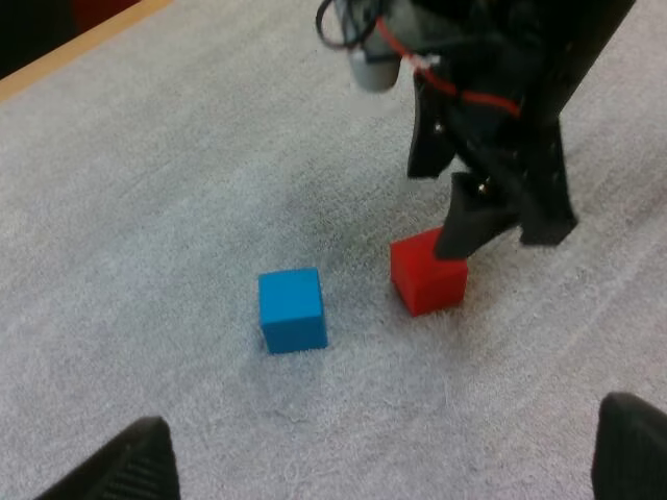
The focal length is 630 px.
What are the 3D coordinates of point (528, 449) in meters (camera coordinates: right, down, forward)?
(0.111, 0.115, 0.390)

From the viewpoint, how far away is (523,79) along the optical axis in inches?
11.12

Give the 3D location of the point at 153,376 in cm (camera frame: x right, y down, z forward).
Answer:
(-13.3, 8.0, 44.1)

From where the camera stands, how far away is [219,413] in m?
0.421

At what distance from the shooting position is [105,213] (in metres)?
0.536

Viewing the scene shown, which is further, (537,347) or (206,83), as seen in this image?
(206,83)

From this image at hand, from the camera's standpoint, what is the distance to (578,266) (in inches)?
18.42

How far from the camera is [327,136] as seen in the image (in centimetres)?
56.9

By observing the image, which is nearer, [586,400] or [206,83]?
[586,400]

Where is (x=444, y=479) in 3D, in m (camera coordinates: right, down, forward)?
(0.059, 0.131, 0.383)

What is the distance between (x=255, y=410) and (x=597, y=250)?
0.274 metres

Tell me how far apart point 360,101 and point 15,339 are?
350 millimetres

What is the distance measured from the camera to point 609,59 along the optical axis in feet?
1.974

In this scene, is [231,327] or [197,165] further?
[197,165]

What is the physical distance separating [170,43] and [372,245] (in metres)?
0.346

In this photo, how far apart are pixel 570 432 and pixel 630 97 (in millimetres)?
327

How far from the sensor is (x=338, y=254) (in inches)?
19.32

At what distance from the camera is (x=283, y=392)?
1.397 feet

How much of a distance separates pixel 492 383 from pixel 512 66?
21.6cm

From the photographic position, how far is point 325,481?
38.9 centimetres

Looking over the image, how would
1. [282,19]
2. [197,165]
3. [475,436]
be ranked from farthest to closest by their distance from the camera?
[282,19] → [197,165] → [475,436]

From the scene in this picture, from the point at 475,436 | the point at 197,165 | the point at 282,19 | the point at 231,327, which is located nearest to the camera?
the point at 475,436
